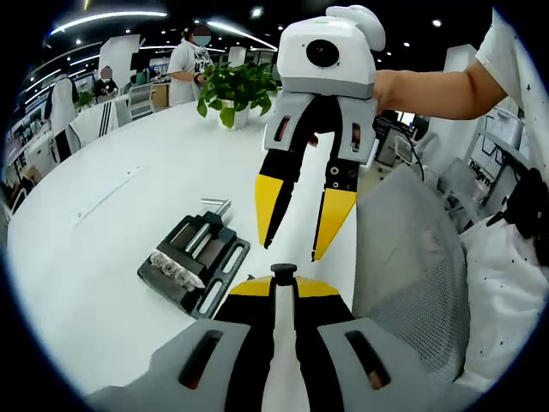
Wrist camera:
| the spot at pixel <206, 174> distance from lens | 43.9 cm. |
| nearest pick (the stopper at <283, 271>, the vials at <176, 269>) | The stopper. |
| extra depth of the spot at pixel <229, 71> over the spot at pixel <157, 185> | 19.9 cm. |
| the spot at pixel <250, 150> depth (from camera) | 58.6 cm. |
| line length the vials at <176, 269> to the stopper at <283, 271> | 15.1 cm. |
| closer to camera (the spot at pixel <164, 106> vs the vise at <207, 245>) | The vise at <207, 245>. |
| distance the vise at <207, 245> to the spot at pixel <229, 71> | 66.8 cm. |
